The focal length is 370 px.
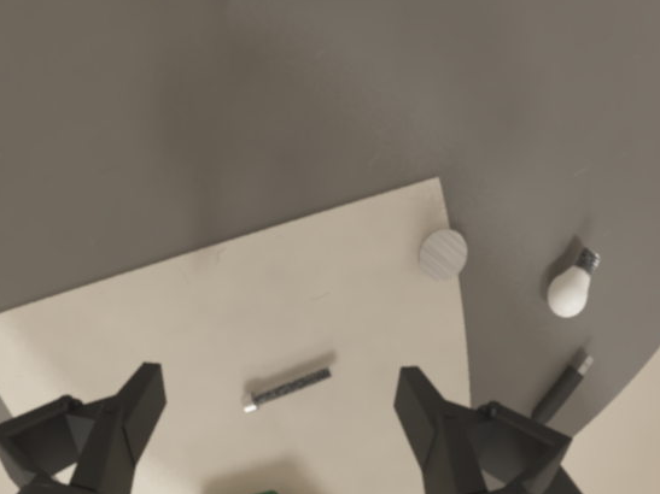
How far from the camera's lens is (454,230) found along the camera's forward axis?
15.4 cm

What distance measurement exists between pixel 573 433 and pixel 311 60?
297 mm

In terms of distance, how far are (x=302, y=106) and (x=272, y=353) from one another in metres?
0.11

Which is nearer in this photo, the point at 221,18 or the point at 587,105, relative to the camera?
the point at 221,18

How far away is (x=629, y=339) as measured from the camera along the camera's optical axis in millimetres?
195

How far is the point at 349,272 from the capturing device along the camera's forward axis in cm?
15.4

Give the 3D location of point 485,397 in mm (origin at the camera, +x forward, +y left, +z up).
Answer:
(184, -91, -84)

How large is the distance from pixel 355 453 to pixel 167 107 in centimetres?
19.7

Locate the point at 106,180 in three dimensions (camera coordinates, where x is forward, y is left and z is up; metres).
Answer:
(0.134, 0.095, 0.029)

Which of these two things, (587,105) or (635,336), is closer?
(587,105)

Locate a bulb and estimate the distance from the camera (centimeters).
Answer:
(573, 284), 15.3 centimeters

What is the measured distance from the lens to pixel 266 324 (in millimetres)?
156

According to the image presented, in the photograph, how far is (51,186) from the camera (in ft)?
0.43

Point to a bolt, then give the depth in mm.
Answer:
(292, 386), 158 mm

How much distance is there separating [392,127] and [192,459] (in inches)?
7.87

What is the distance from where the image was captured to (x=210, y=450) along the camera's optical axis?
17.1 centimetres

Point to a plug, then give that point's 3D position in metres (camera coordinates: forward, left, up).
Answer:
[561, 389], at (0.181, -0.143, -0.086)

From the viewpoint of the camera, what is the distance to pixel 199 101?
13.2cm

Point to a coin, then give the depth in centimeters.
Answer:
[442,254], 15.5 centimeters

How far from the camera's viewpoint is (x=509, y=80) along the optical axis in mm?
144
